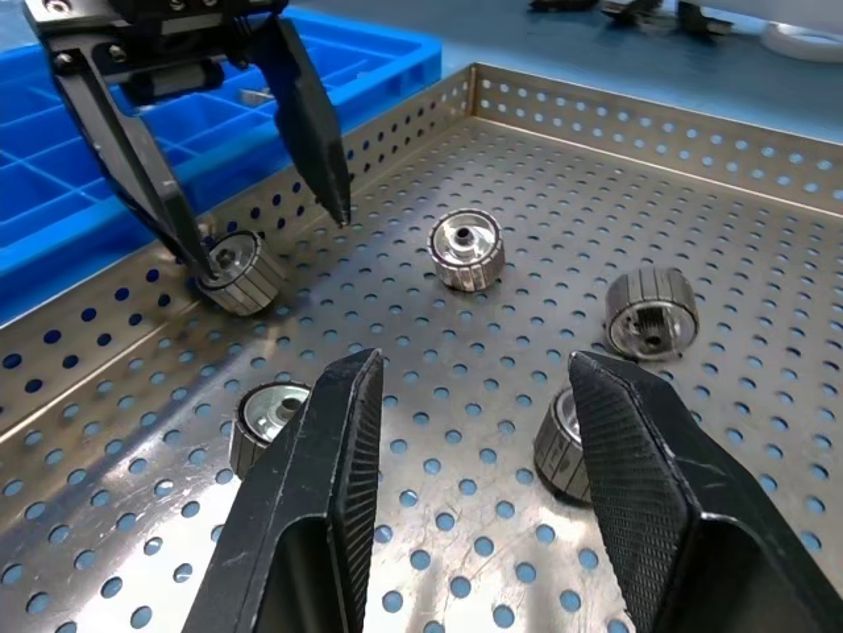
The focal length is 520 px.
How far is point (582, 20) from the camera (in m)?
0.590
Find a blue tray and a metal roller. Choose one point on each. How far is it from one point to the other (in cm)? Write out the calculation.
Blue tray: pixel (66, 227), depth ≈ 19.2 cm
Metal roller: pixel (651, 306), depth ≈ 20.3 cm
Difference across the image ≈ 22.6 cm
Depth difference = 20.3 − 19.2 = 1.1 cm
Straight-line distance = √(difference across the image² + depth difference²) = √(22.6² + 1.1²) = 22.6 cm
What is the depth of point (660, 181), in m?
0.327
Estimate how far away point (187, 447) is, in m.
0.192
